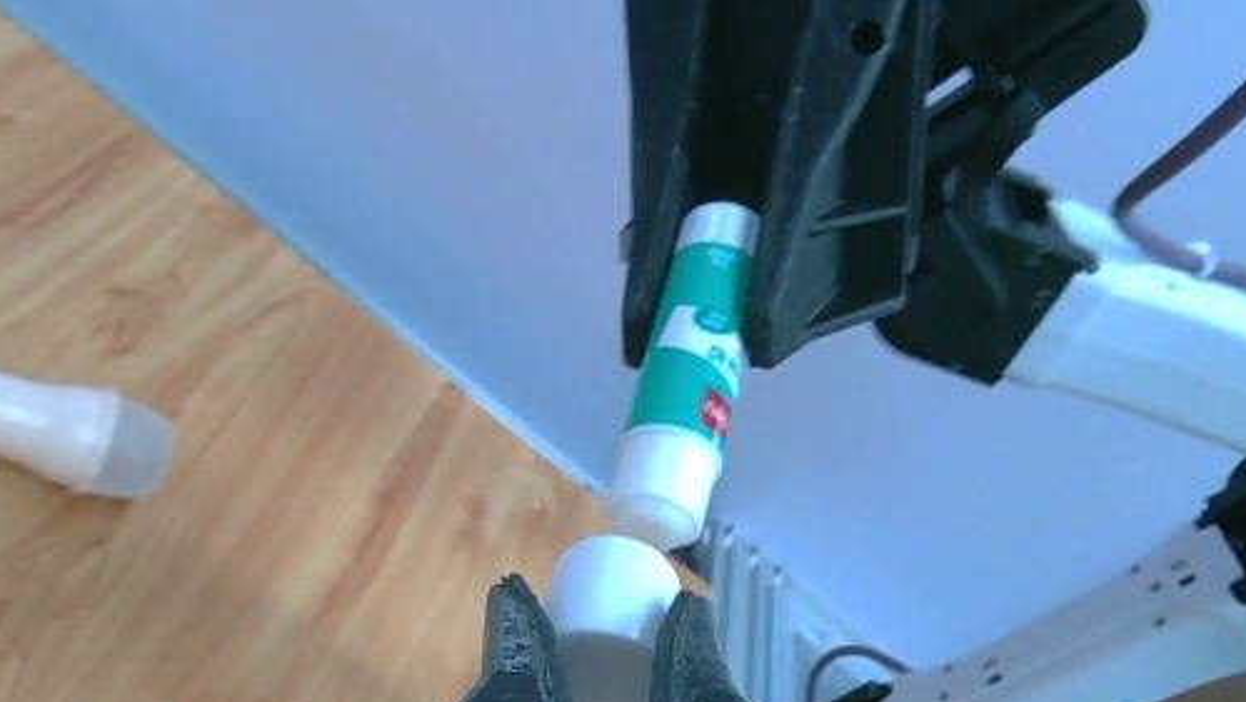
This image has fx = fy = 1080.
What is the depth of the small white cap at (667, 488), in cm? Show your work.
True span ≈ 1.7 cm
Opposite edges: (614, 472), (707, 501)
Span in the image = √((707 − 614)² + (501 − 472)²) = 97 px
Distance = focal length × true span / span in the image = 1080 × 1.7 / 97 = 18.9 cm
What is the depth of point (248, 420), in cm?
59.7
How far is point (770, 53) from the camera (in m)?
0.26
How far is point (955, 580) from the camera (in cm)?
91.5
